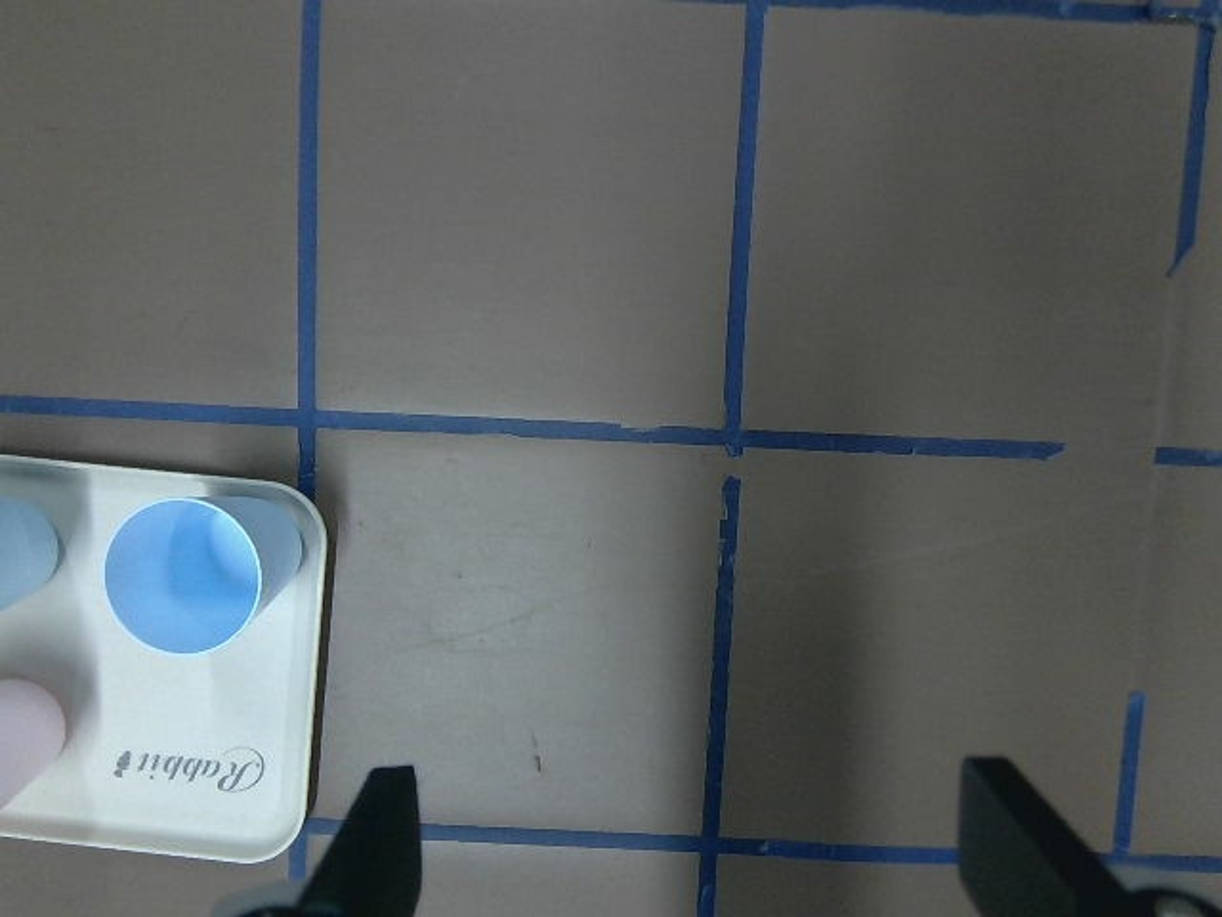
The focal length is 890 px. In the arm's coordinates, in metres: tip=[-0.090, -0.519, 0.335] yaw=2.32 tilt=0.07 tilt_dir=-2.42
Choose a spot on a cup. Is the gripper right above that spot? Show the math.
Cup: pixel (197, 564)
Where the gripper would land: (642, 535)
Error right in the picture ≈ -0.245 m
Error up in the picture ≈ -0.007 m
Picture right, in the arm's axes = (cos(yaw), sin(yaw)) = (cos(2.32), sin(2.32)) = (-0.681, 0.732)
Picture up, in the arm's axes = (-sin(yaw), cos(yaw)) = (-0.732, -0.681)
Move = error right · picture right + error up · picture up = -0.245 · (-0.681, 0.732) + (-0.007) · (-0.732, -0.681) = (0.172, -0.175) m
Target = tip + move = (-0.090, -0.519) + (0.172, -0.175) = (0.082, -0.694) m
Distance to move = √(0.172² + (-0.175)²) = 0.245 m
Lined up (within 0.02 m)? 0.245 ≥ 0.02, so no
